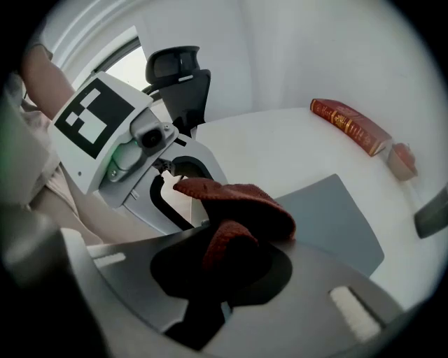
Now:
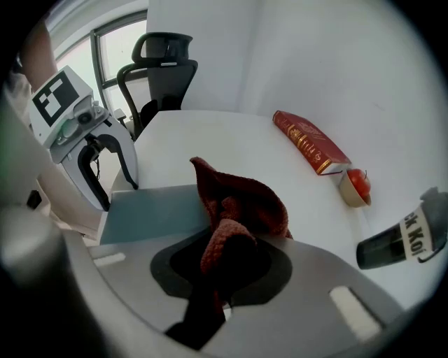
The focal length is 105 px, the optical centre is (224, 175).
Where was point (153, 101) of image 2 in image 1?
[178, 119]
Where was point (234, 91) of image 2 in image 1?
[249, 89]
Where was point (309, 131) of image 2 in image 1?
[348, 113]
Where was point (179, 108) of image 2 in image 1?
[203, 120]
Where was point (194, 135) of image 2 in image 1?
[255, 140]
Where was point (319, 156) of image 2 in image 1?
[369, 139]
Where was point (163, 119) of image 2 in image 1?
[209, 131]
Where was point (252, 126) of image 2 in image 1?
[298, 120]
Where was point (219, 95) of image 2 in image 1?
[235, 98]
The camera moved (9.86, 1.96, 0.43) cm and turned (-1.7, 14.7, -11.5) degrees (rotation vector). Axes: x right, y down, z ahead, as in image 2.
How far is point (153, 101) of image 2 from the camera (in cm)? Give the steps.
Same point in image 1: (178, 119)
Lens distortion: too large to triangulate
Estimated depth ~ 57.1 cm
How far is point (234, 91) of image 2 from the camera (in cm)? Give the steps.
Same point in image 1: (249, 89)
Lens distortion: too large to triangulate
Estimated depth ~ 103.0 cm
